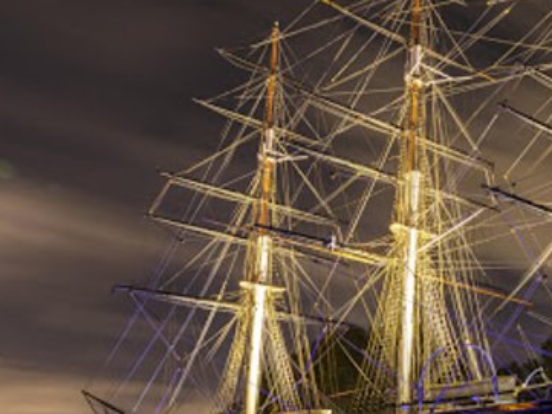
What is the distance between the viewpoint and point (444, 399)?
47.9 metres

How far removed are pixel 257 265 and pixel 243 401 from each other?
11.7 m

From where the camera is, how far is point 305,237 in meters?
59.6

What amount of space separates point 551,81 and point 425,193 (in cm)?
1166

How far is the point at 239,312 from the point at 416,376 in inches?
593

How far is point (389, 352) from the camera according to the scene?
185 feet

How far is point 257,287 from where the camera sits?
6681 cm

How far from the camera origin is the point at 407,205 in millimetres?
58434

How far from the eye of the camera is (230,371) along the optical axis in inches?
2723

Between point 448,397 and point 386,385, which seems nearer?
point 448,397

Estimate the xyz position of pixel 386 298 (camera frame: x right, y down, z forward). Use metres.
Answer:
(7.69, 6.41, 59.54)

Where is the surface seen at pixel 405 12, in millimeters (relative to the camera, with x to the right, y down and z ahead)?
(9684, -14368, 64433)

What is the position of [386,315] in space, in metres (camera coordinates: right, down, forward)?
(7.67, 7.57, 59.33)

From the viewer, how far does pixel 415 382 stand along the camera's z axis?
60.1 meters

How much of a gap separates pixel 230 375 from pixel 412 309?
67.1 ft

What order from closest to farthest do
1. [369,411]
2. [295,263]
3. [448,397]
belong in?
1. [448,397]
2. [369,411]
3. [295,263]

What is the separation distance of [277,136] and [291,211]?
7.38 m

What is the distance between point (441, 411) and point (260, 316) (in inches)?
950

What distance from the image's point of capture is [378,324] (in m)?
60.6

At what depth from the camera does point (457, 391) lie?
1835 inches

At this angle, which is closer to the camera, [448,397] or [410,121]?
[448,397]

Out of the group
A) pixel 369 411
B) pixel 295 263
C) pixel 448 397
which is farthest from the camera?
pixel 295 263

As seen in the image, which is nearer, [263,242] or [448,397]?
[448,397]
